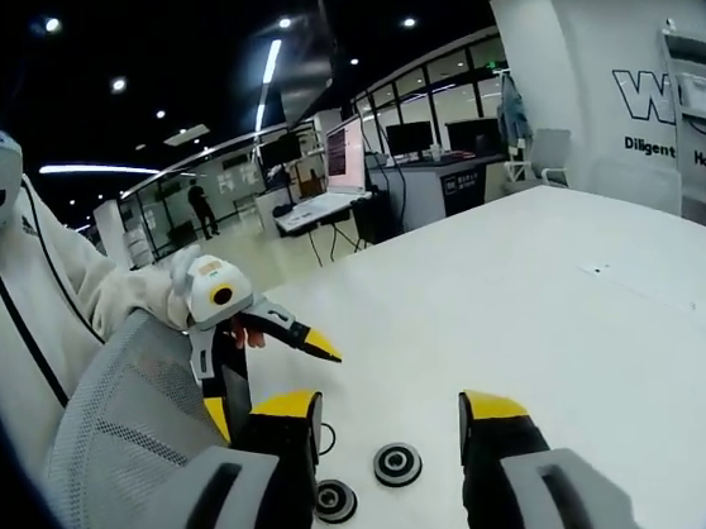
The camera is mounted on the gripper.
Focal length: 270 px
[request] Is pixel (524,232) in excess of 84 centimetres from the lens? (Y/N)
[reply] N.
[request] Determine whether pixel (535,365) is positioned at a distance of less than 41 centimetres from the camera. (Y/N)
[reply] Y.
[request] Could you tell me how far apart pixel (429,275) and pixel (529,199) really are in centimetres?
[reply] 59.0
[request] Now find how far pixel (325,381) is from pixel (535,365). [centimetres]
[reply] 26.2
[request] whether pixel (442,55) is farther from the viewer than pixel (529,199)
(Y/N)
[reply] Y.
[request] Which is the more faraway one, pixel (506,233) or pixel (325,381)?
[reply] pixel (506,233)
